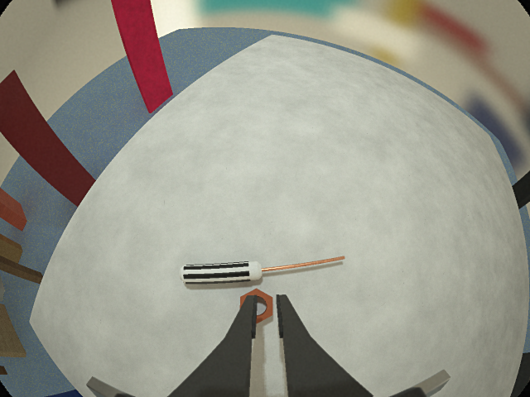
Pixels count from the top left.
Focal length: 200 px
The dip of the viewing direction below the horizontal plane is 61 degrees.
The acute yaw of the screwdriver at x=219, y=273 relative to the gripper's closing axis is 6 degrees.
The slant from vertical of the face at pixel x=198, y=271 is 83 degrees.
